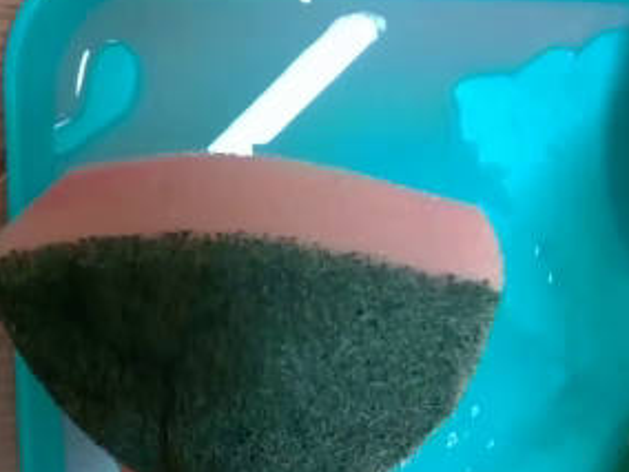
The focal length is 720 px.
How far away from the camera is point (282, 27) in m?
0.257

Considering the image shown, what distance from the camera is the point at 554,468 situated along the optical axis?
0.305 m

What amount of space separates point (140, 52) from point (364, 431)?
199 mm

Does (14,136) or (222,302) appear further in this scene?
(14,136)

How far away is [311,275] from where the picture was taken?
7.2cm

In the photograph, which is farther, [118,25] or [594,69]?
[594,69]

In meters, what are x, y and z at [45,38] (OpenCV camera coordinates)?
(-0.089, -0.065, 0.234)

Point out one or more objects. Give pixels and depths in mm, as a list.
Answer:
- sponge [240, 357]: 72 mm

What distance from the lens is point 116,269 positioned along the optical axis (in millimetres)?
71

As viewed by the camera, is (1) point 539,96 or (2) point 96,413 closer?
(2) point 96,413

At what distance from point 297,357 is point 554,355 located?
0.811 feet

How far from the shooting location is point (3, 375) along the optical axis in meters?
0.251

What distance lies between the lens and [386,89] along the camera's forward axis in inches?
10.56

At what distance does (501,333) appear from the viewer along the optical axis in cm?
29.1

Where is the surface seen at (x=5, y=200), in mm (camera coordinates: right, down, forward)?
(-109, -13, 243)

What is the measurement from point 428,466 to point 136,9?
0.207 m

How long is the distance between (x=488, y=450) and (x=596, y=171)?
118 mm

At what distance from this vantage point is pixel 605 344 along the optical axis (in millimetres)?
302
